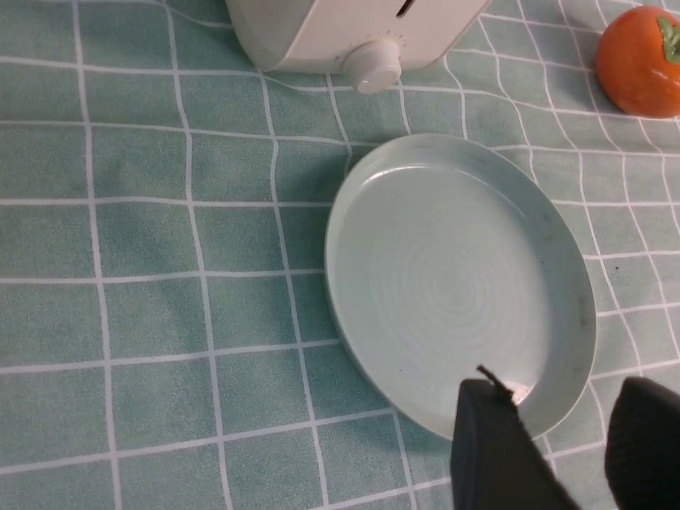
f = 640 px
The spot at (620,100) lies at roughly 50.6 cm from the camera.
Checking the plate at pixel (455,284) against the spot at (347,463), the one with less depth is the spot at (347,463).
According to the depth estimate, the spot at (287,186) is 35.2 cm from the camera.
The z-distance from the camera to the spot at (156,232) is 31.0 cm.
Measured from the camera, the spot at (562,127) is 48.1 cm away.
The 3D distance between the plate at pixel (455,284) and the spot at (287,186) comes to 11.1 cm.
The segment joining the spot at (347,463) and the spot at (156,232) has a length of 14.9 cm.
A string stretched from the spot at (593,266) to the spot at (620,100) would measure 14.5 cm.
